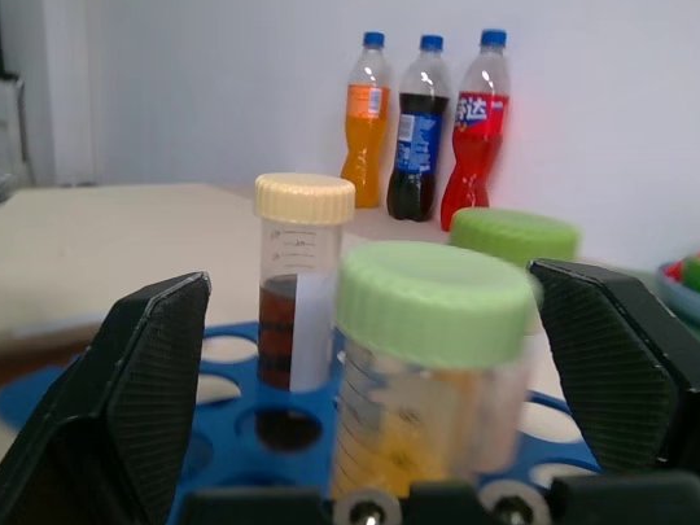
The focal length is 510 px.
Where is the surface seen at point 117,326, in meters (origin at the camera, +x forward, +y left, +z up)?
(0.070, 0.032, -0.009)

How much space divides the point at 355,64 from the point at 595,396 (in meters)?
0.726

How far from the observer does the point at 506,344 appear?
0.075 m

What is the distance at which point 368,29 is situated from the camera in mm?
759

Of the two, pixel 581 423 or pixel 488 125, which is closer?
pixel 581 423

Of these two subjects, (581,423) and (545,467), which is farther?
(545,467)

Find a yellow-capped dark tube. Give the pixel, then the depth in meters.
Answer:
(302, 298), 0.175 meters

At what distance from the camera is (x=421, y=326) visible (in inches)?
3.13

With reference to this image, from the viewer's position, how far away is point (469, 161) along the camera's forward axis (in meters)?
0.641

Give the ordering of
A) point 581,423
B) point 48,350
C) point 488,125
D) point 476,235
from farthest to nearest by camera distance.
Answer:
point 488,125 → point 48,350 → point 476,235 → point 581,423

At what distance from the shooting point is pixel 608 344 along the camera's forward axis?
0.075 m

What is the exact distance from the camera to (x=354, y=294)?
0.286 ft

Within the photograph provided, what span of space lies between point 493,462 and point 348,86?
0.736 meters

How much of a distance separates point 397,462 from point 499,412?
2.48 inches

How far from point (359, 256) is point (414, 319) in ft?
0.062

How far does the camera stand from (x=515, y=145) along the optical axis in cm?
64.1

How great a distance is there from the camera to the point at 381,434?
0.311 feet

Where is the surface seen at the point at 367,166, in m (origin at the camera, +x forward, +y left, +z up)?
(0.757, -0.026, 0.140)
